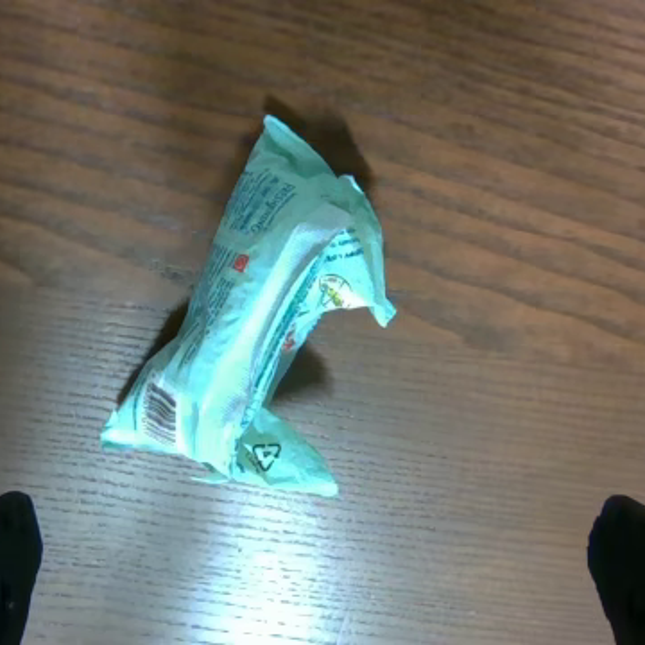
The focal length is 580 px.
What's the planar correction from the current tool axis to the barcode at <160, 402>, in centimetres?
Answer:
4.6 centimetres to the left; 3.0 centimetres down
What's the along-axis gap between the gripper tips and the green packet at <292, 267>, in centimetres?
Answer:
8.7 centimetres
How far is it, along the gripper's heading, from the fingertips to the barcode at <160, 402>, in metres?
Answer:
0.081 metres
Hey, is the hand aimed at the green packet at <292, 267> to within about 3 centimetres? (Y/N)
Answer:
Y
